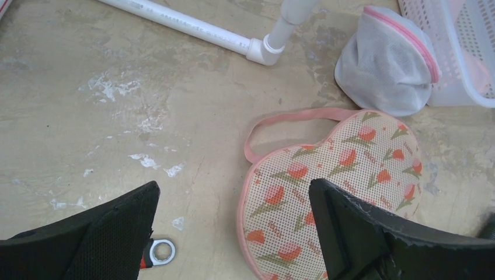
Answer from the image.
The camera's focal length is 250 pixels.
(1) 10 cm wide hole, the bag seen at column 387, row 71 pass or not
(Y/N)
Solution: N
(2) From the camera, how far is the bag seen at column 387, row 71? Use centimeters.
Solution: 33.3 cm
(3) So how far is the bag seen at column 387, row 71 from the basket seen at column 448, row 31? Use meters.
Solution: 0.137 m
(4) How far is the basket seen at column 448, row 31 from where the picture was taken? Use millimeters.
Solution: 370 mm
